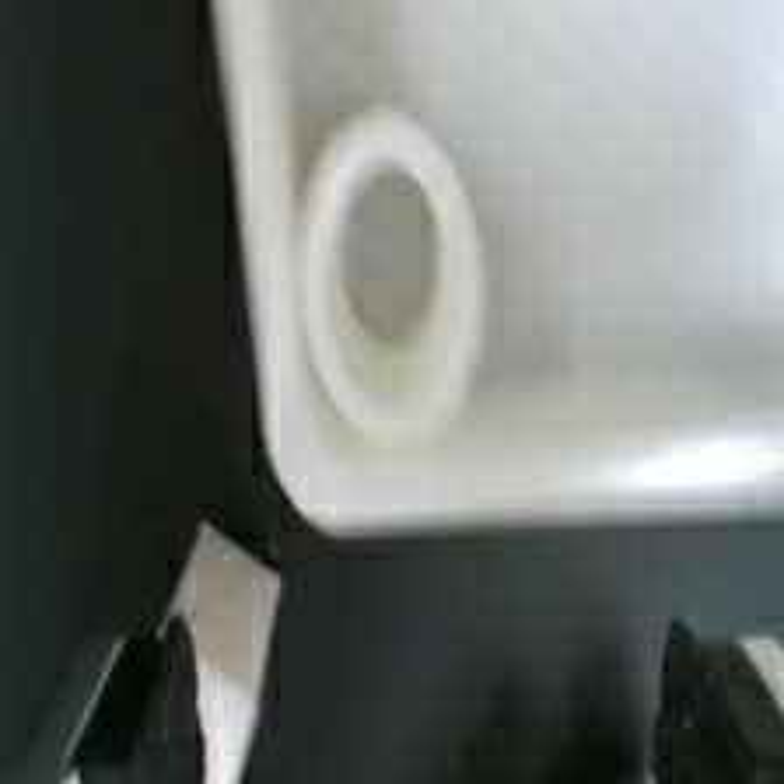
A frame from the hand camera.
Looking at the picture, what's the actual width of the round corner socket? (Unit: mm) Leave out the unit. 37
How much distance separates the camera from the white tabletop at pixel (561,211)? (Unit: mm) Leave out the unit. 132
Distance of the round corner socket from the lens? (Unit: mm) Leave out the unit. 132
